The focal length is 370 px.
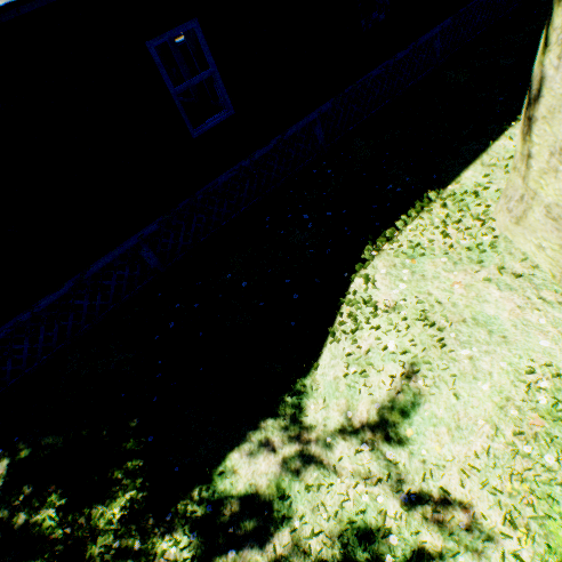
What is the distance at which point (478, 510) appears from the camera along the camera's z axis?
10.6 feet

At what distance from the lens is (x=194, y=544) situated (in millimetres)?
3949

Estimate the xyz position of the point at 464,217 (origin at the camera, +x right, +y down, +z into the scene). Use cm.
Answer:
(281, -96, 547)

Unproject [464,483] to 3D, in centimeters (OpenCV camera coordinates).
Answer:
(180, 199, 337)

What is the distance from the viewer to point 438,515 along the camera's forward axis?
3.37 m

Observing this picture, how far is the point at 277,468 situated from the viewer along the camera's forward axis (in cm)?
422

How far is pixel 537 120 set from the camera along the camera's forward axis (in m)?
4.11

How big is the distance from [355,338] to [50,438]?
194 inches

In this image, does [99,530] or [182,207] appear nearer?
[99,530]

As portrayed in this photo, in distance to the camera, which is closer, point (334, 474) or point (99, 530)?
point (334, 474)

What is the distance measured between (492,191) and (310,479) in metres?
5.06

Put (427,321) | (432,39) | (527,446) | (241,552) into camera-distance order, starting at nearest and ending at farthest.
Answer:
(527,446) < (241,552) < (427,321) < (432,39)

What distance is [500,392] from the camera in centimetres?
354

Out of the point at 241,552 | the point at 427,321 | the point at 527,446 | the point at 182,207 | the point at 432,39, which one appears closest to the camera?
the point at 527,446

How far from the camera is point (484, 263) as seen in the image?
15.6 ft

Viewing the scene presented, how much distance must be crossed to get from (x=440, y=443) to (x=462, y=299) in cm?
179

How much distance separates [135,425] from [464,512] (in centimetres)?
439

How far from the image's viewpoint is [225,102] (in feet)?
24.3

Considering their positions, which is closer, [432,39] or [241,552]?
[241,552]

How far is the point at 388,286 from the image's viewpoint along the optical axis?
5.02 m

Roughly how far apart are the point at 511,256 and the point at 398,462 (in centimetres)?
304

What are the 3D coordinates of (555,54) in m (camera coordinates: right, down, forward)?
(2.80, -2.30, 3.67)

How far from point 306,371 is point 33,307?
4853 mm
